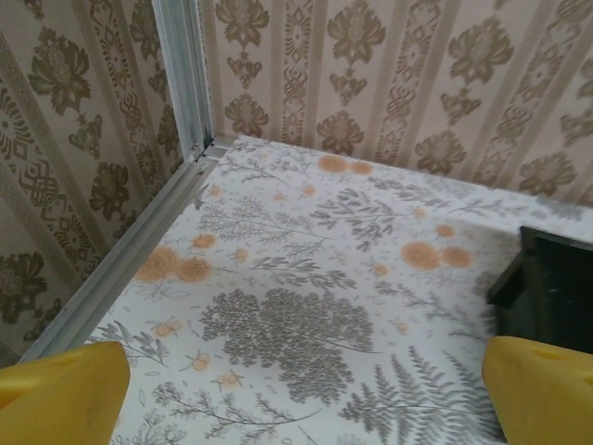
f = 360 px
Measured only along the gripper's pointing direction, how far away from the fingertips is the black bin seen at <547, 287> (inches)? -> 6.2 in.
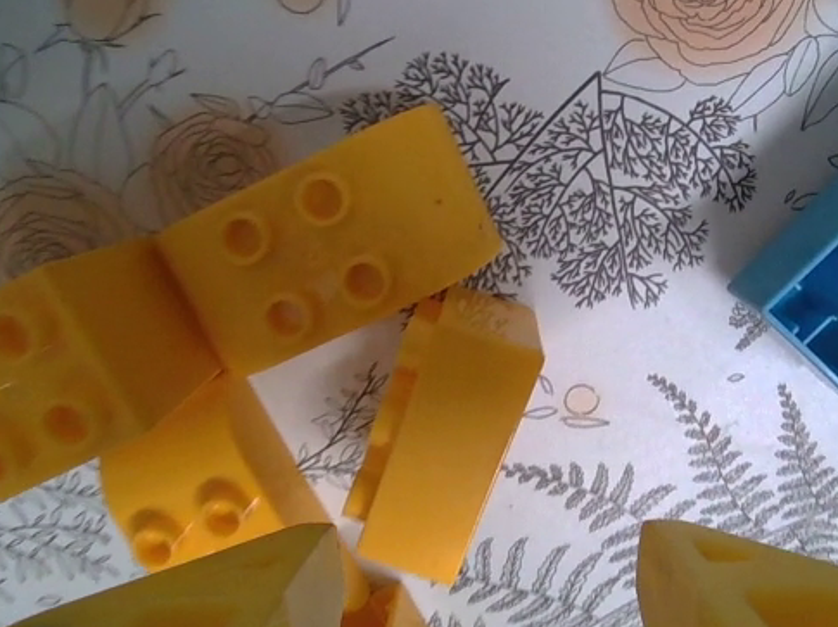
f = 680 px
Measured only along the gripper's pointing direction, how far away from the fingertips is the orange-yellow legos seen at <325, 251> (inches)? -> 1.7 in.
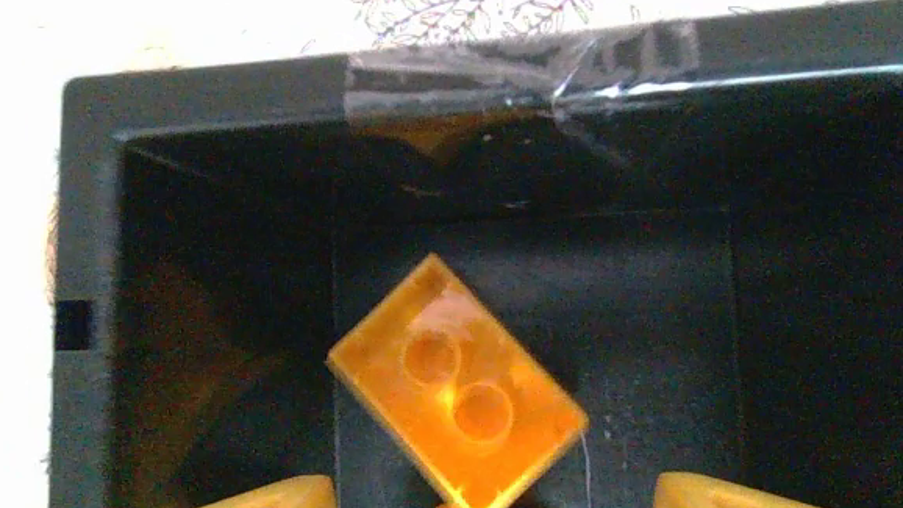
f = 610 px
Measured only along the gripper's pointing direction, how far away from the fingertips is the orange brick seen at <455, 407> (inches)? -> 1.2 in.
